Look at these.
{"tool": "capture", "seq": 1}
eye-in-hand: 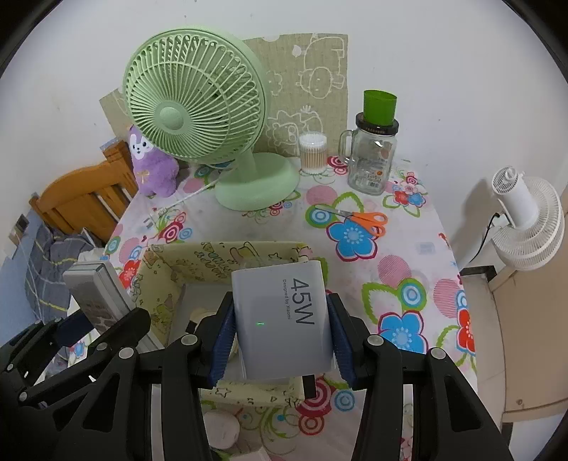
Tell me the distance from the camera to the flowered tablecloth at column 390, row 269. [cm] 29.0
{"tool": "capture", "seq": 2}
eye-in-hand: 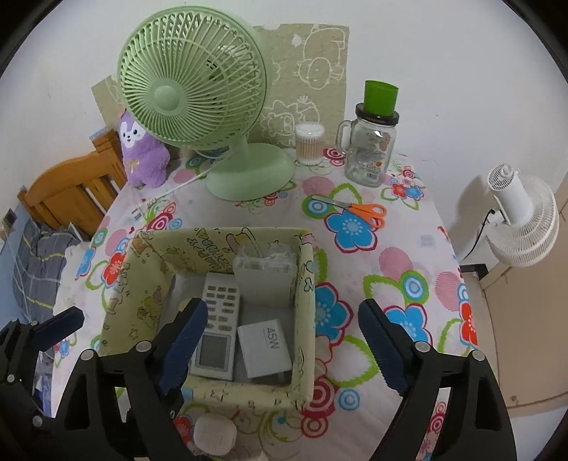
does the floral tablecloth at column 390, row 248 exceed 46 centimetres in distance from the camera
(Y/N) N
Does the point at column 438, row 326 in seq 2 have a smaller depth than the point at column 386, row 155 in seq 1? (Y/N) Y
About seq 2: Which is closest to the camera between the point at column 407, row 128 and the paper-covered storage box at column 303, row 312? paper-covered storage box at column 303, row 312
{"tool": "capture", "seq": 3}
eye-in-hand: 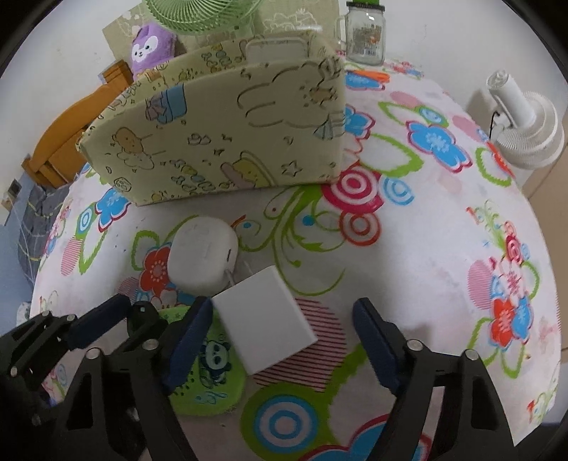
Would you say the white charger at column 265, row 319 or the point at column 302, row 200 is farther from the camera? point at column 302, row 200
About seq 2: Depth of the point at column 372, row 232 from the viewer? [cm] 31.2
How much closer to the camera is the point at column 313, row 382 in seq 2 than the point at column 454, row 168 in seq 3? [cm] 2.8
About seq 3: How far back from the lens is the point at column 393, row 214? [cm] 14.2
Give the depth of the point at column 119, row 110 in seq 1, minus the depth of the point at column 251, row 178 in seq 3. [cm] 20.9
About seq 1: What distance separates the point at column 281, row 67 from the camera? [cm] 32.0
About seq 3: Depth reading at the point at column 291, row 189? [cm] 16.5
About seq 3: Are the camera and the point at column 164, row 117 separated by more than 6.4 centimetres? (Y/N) Y
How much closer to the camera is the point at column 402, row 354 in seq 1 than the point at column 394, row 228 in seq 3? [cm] 7.0
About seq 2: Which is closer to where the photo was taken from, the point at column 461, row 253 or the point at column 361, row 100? point at column 361, row 100
